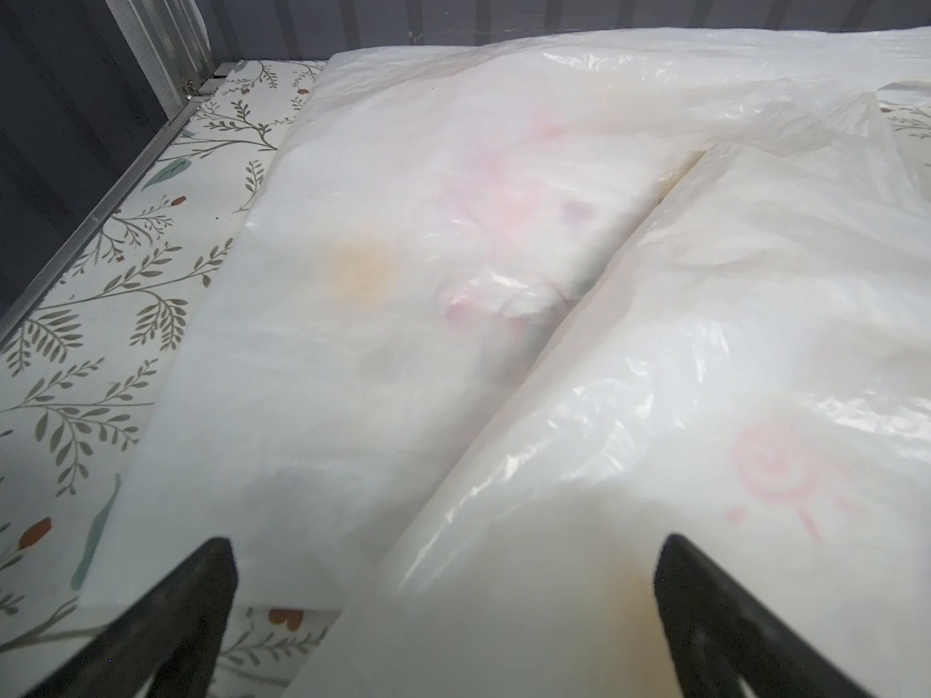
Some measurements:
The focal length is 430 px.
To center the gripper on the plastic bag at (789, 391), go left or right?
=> right
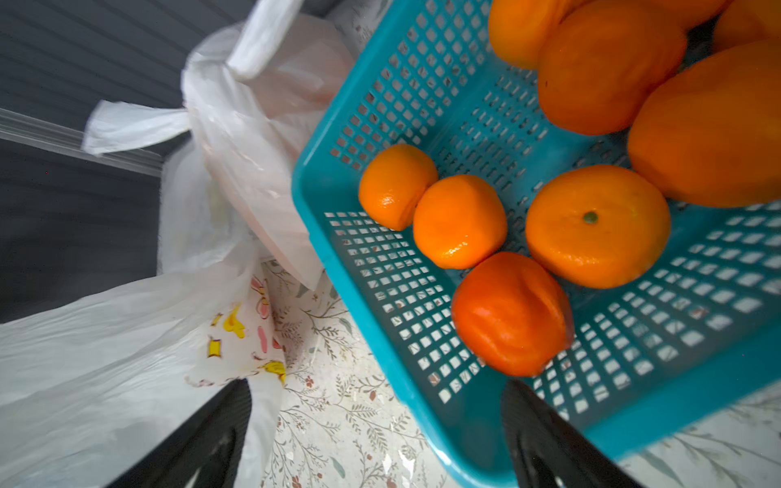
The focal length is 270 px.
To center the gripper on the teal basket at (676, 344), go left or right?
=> right
